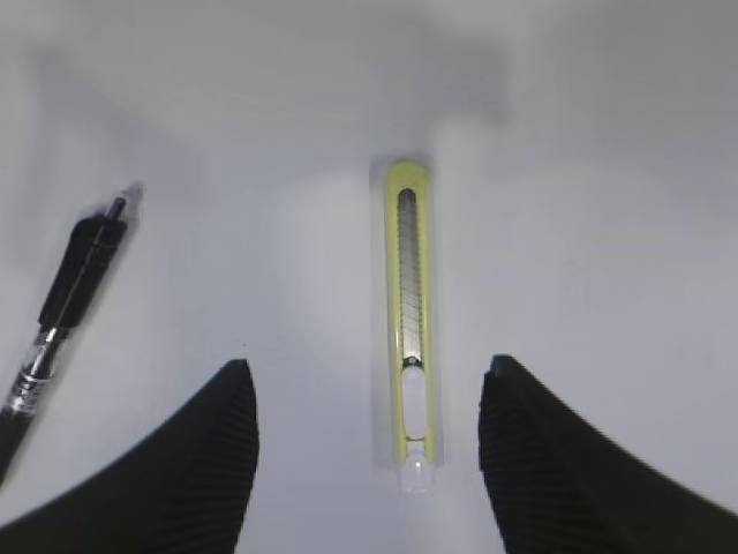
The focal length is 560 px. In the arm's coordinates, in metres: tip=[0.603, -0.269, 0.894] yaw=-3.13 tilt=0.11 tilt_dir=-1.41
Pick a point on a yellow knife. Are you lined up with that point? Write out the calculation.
Yellow knife: at (409, 326)
Going straight down, the gripper lands at: (364, 244)
Error right in the image ≈ 0.017 m
Error up in the image ≈ -0.028 m
Image right, in the arm's axes = (cos(yaw), sin(yaw)) = (cos(-3.13), sin(-3.13)) = (-1.000, -0.012)
Image up, in the arm's axes = (-sin(yaw), cos(yaw)) = (0.012, -1.000)
Move = error right · image right + error up · image up = 0.017 · (-1.000, -0.012) + (-0.028) · (0.012, -1.000) = (-0.017, 0.028) m
New position = tip + move = (0.603, -0.269) + (-0.017, 0.028) = (0.586, -0.241) m
Length of the move = √((-0.017)² + 0.028²) = 0.033 m
Lined up (within 0.02 m)? 0.033 ≥ 0.02, so no
